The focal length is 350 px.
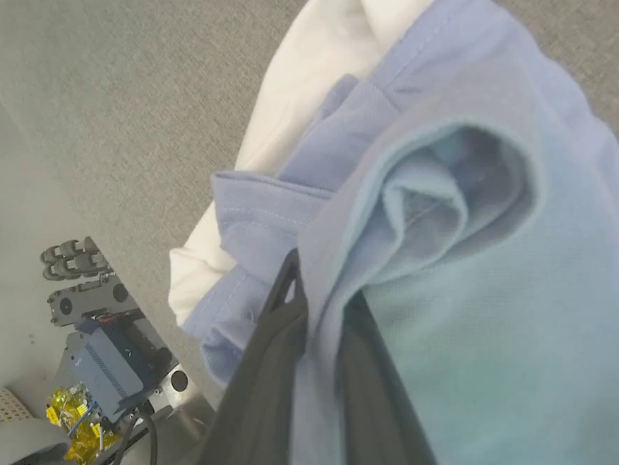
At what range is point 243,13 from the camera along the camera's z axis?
6.06 inches

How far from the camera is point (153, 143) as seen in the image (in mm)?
175

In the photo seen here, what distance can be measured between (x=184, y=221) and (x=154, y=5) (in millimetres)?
110

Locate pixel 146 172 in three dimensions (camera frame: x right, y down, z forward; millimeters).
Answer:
(-84, -31, 179)

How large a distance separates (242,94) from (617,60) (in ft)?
0.462

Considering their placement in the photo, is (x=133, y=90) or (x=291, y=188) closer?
(x=291, y=188)

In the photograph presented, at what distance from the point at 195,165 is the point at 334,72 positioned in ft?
0.254

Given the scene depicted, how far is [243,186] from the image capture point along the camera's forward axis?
0.442ft

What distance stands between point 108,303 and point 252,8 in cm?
43.7

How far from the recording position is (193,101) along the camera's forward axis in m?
0.165

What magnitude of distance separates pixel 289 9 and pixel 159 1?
0.071 m

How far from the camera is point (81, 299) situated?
471mm

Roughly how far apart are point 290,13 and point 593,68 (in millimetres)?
116

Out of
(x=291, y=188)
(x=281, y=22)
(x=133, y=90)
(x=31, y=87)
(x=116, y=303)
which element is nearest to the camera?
(x=291, y=188)

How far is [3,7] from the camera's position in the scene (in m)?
0.213

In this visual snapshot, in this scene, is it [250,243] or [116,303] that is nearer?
[250,243]

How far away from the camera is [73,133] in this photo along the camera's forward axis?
0.641ft

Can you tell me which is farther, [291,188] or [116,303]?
[116,303]

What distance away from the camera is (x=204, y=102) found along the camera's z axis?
6.41 inches

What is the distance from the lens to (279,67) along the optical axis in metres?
0.146

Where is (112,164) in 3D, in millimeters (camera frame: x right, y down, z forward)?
(-107, -37, 186)

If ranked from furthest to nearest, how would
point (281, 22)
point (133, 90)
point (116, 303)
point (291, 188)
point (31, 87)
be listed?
1. point (116, 303)
2. point (31, 87)
3. point (133, 90)
4. point (281, 22)
5. point (291, 188)

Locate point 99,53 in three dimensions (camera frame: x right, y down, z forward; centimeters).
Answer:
(-11.4, -9.7, 18.3)
